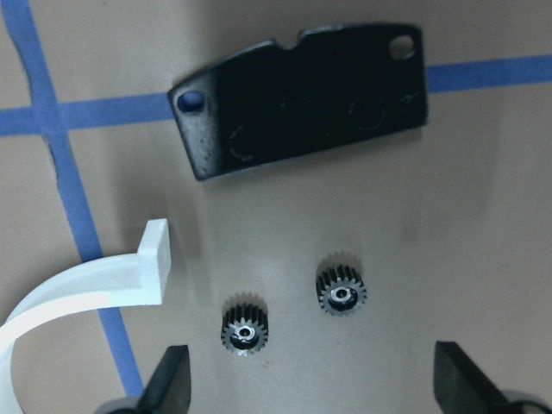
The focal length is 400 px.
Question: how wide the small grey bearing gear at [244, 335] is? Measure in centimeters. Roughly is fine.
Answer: 2

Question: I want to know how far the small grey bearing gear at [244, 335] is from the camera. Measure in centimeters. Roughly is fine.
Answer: 19

